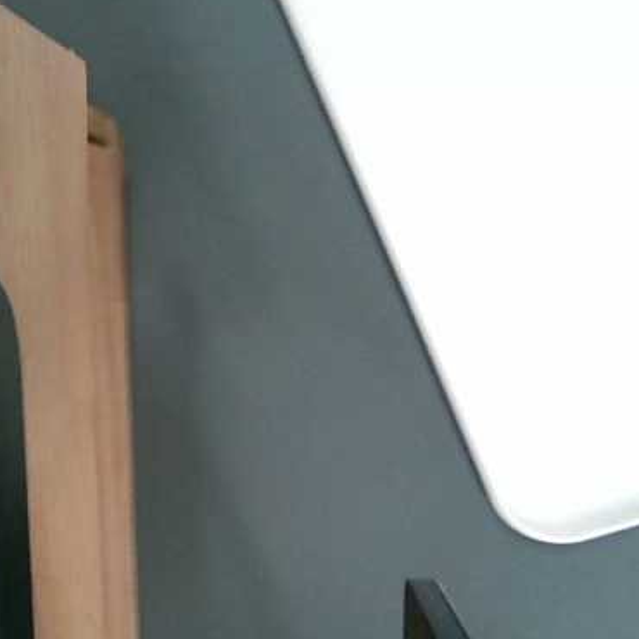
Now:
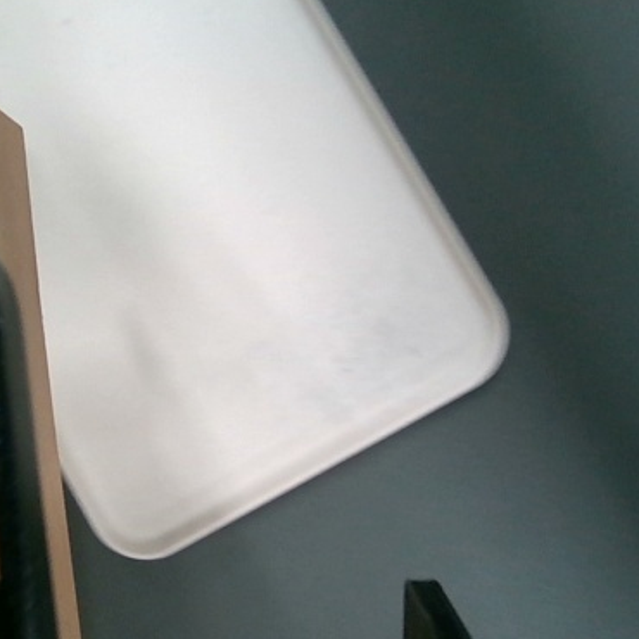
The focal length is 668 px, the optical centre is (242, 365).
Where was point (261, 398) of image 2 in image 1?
out of view
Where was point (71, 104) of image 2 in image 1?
out of view
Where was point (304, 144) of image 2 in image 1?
out of view
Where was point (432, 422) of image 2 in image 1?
out of view
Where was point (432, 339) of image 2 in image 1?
out of view
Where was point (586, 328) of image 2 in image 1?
out of view
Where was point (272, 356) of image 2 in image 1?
out of view
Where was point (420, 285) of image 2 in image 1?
out of view
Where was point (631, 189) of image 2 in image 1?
out of view
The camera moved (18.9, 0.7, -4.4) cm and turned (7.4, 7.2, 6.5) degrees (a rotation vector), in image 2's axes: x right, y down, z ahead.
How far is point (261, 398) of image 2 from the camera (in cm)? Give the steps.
Same point in image 1: out of view, so can't triangulate
Estimated depth: about 39.9 cm
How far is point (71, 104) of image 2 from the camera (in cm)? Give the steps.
Same point in image 1: out of view, so can't triangulate
Estimated depth: about 40.9 cm
